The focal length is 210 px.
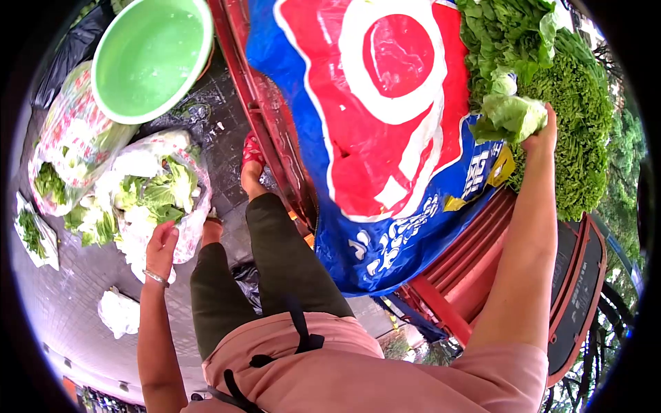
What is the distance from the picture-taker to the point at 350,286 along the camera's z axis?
604mm

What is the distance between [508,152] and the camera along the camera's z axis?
555 millimetres

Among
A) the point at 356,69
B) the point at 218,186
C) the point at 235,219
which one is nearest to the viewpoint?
the point at 356,69

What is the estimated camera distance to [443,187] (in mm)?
516

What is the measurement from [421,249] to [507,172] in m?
0.497

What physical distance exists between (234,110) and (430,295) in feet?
2.906

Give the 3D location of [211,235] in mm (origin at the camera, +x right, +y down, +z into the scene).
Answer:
(-494, 111, 762)

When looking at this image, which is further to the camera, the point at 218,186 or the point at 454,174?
the point at 218,186

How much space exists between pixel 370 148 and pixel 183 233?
2.570 feet

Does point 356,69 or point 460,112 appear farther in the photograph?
point 460,112

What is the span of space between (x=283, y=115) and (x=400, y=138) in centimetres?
30.3

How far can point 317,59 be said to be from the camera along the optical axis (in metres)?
0.222

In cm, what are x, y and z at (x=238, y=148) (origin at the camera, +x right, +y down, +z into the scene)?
(-36.5, -23.3, 74.6)

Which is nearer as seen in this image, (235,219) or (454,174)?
(454,174)

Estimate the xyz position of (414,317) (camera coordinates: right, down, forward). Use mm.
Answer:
(222, 290, 482)

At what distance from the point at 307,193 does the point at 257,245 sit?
0.800 feet

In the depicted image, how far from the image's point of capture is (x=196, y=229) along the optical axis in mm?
618

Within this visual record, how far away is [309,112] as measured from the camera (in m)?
0.338

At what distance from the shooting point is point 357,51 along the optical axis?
0.700 ft

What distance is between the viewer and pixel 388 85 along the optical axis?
0.863 feet

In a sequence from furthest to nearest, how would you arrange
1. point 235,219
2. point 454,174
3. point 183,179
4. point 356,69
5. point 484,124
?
point 235,219
point 183,179
point 454,174
point 484,124
point 356,69

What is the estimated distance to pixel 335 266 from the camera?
61.8cm

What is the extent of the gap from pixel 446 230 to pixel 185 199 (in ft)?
3.126
